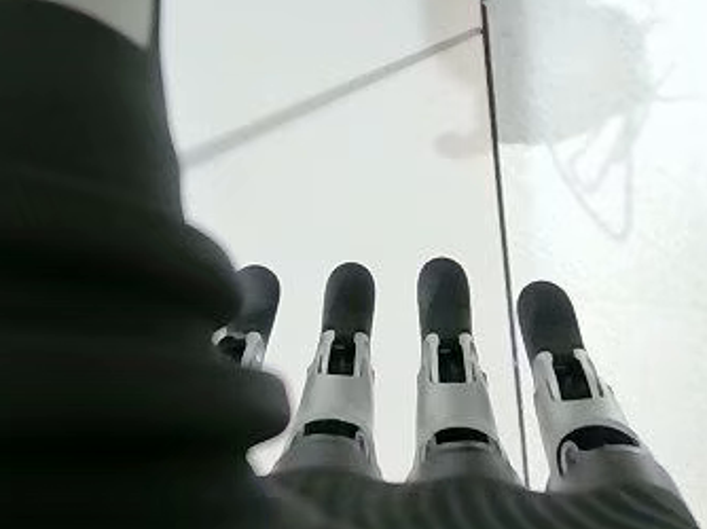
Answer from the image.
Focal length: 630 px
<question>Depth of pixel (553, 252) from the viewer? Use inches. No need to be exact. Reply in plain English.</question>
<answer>Pixel (553, 252) lies at roughly 28in from the camera.</answer>
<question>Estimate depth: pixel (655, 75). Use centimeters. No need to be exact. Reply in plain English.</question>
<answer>Seen from the camera, pixel (655, 75) lies at a depth of 59cm.</answer>
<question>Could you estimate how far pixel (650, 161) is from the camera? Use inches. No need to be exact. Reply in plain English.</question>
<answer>Along the camera's viewing axis, pixel (650, 161) is 24in out.</answer>
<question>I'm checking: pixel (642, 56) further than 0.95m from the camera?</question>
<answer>no</answer>
